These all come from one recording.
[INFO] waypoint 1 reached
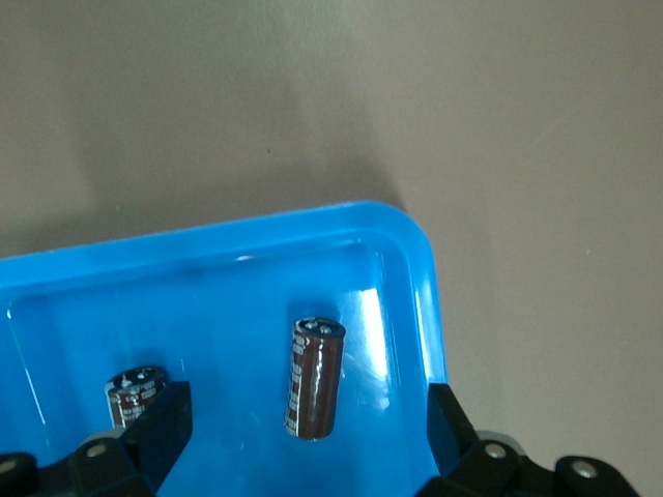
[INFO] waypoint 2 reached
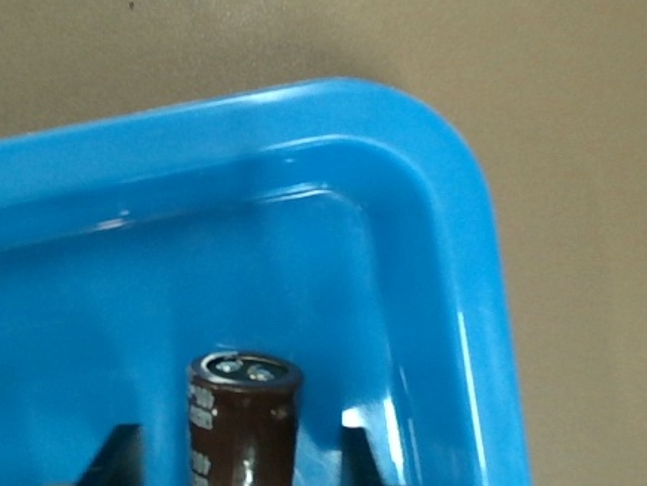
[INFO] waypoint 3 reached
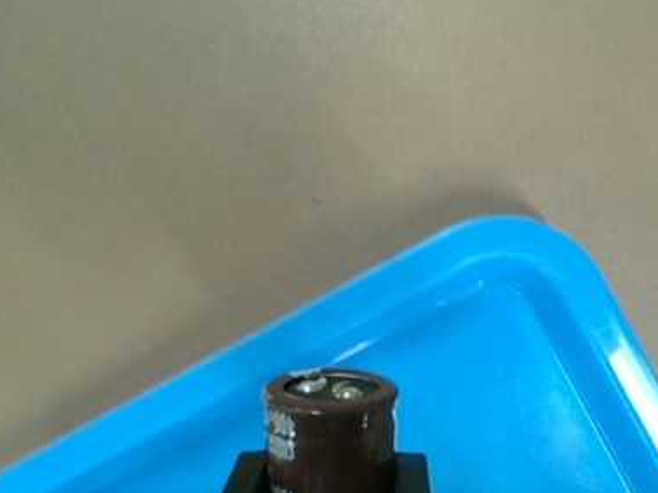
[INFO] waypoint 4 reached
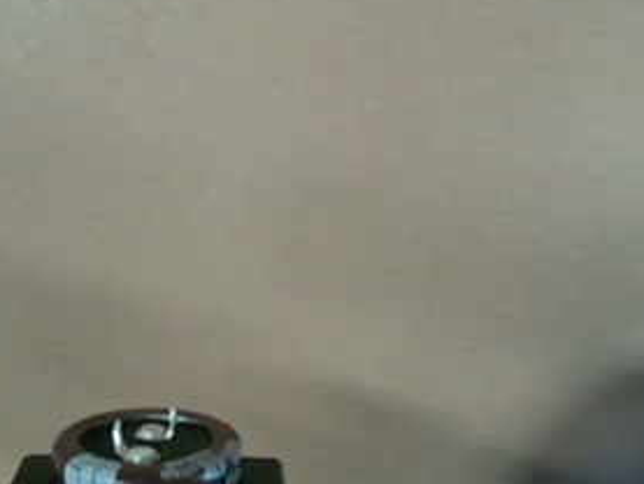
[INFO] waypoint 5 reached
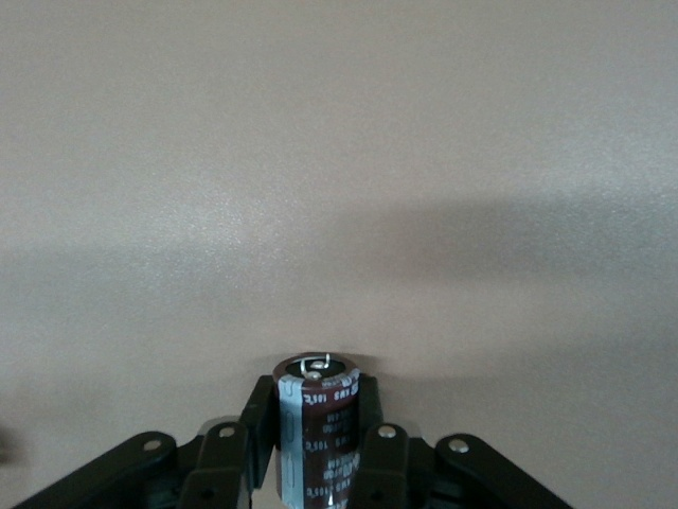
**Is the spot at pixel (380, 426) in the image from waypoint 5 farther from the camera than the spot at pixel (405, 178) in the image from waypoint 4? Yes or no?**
no

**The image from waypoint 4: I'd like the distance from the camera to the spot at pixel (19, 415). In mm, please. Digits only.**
230

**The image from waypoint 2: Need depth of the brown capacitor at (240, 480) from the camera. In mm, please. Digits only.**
134

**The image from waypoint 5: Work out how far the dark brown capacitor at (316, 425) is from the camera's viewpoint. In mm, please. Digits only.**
132

